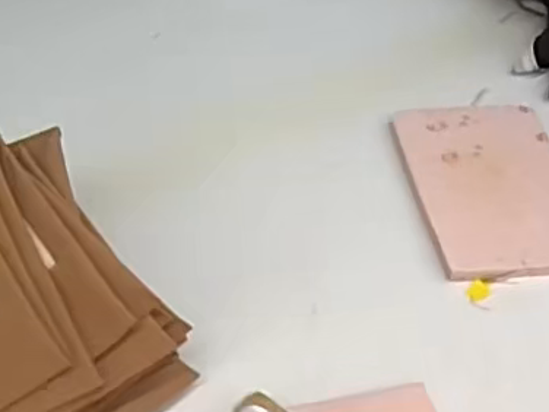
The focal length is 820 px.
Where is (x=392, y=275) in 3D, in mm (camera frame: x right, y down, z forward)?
(75, 44, 512)

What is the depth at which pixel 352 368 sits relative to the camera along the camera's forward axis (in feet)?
1.506

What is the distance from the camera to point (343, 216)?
555 millimetres

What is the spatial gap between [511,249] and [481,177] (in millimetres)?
73

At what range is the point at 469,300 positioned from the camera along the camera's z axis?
0.495 metres

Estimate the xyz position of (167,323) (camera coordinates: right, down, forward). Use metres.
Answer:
(-0.055, 0.061, 0.428)

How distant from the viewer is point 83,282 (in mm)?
423

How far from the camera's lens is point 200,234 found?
53.9 cm

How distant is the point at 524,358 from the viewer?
46.1 cm

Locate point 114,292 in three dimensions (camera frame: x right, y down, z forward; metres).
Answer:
(-0.080, 0.044, 0.422)

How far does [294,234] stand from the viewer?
542mm

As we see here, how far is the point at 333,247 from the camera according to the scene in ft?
1.745

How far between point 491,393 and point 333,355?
0.091m

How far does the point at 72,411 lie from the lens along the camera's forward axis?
1.277ft

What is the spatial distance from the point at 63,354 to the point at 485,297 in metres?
0.252
